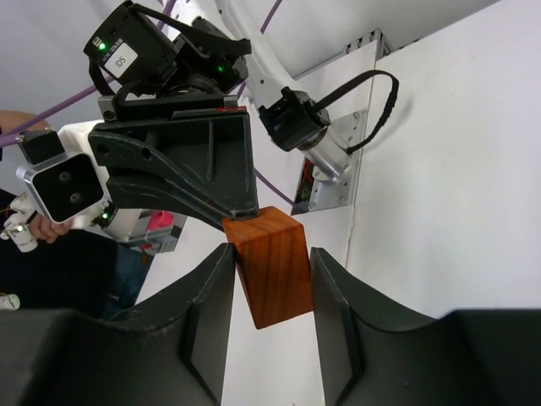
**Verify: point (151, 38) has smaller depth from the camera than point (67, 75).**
yes

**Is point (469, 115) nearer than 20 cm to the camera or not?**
no

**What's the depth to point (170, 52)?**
27.5 cm

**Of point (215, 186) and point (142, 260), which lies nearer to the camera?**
point (215, 186)

